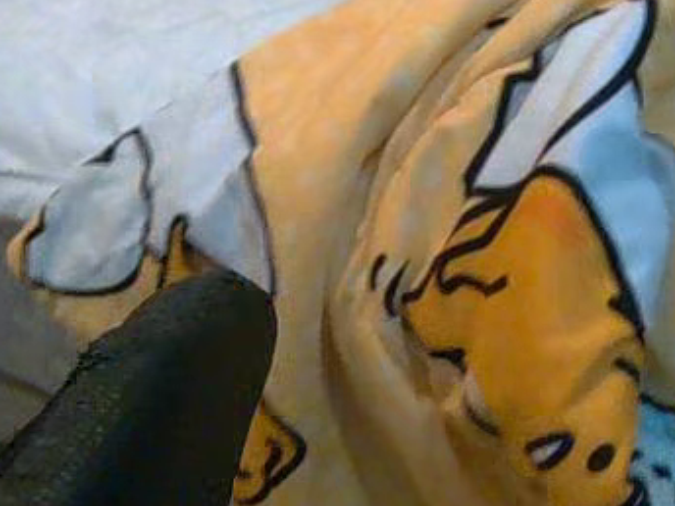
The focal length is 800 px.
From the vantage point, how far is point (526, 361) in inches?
11.83

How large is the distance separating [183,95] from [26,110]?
0.166 metres

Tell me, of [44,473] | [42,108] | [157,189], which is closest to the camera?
[44,473]

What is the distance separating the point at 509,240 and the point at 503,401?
0.211 ft

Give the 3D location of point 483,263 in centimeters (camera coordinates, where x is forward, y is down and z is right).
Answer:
(32.9, 0.5, 6.1)

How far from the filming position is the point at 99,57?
2.004 feet

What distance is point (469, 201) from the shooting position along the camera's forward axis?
0.350 metres

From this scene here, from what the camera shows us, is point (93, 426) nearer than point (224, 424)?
Yes

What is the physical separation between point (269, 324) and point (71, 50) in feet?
1.903

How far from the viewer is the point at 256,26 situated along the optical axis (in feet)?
1.852

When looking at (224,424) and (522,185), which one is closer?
(224,424)

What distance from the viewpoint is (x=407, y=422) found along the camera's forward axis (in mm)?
394

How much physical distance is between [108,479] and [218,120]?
1.352 ft

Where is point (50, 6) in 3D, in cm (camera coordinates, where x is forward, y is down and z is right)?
(71.4, -20.6, -23.8)

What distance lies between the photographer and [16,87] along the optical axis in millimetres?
624

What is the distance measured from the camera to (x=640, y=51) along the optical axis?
310 millimetres

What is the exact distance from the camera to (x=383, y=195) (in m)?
0.387

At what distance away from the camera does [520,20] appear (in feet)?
1.227

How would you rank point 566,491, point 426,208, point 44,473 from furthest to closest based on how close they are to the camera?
point 426,208
point 566,491
point 44,473

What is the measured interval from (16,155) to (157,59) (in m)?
0.116

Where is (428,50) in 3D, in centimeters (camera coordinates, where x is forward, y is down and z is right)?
(38.8, -9.8, 4.5)

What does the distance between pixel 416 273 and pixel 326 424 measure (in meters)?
0.102

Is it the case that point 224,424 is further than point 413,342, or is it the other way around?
point 413,342
